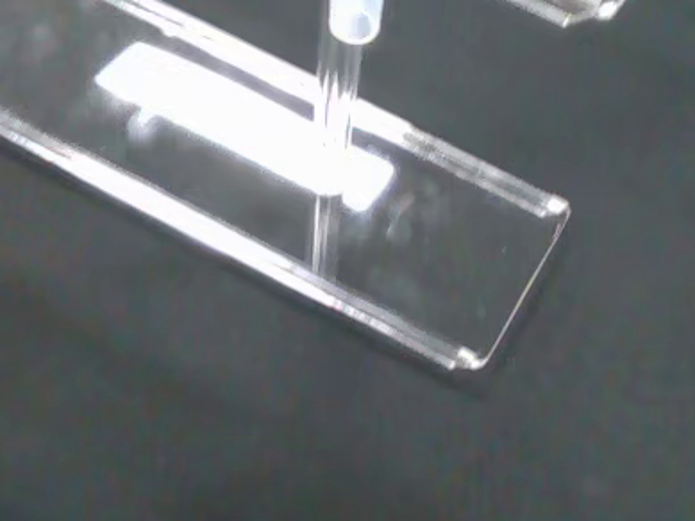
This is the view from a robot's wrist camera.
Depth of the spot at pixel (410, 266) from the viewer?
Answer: 464 millimeters.
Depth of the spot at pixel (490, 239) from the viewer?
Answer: 476 millimeters.
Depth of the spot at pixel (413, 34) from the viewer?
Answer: 544 millimeters.
